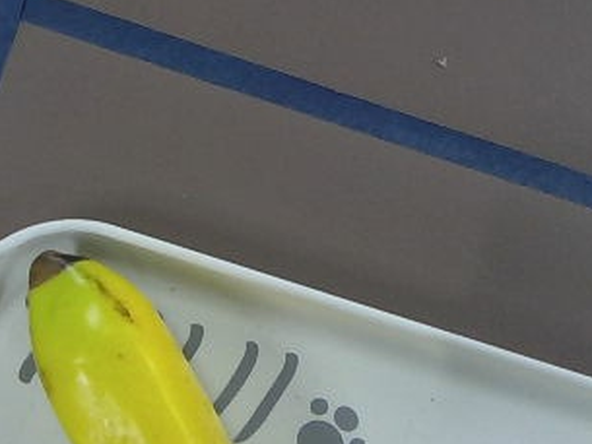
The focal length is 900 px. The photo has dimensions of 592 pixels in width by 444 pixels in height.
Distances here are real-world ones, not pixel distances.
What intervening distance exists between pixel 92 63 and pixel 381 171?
91 mm

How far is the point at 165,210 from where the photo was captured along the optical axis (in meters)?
0.262

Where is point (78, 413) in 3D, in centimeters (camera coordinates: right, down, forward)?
(-5.3, 4.7, 22.4)

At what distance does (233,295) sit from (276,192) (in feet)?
0.106

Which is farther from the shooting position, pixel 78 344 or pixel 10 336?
pixel 10 336

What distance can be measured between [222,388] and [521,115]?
12.2 centimetres

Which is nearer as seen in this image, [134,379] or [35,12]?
[134,379]

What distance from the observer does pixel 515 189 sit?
0.275m

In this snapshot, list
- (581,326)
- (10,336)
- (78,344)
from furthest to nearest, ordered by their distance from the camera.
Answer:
(581,326) → (10,336) → (78,344)

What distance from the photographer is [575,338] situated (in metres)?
0.275

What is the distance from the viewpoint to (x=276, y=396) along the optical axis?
0.862ft

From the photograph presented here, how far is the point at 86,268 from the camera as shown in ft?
0.776

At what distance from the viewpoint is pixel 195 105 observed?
0.866 feet

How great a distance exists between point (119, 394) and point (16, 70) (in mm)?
99

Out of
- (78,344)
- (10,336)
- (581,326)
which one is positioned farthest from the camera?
(581,326)

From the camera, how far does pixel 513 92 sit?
27.6cm

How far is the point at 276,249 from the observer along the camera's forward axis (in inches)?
10.45

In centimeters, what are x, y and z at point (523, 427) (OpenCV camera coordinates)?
(6.7, 6.1, 27.1)

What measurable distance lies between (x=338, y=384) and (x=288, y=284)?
0.110 feet

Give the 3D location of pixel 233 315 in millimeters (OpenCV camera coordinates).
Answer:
(-18, 27, 262)

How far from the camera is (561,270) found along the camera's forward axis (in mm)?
275
